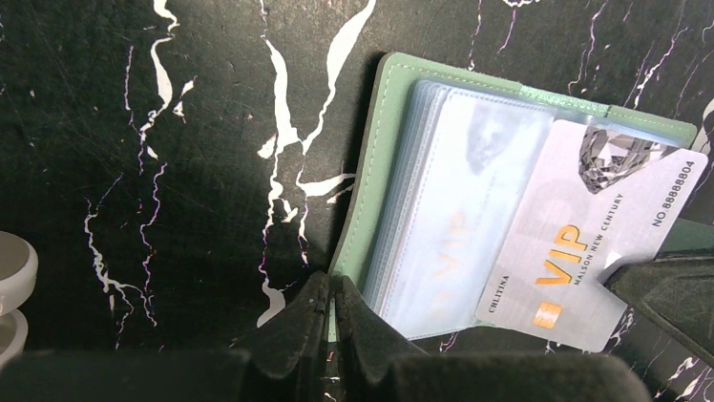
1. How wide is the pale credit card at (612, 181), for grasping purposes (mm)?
roughly 54 mm
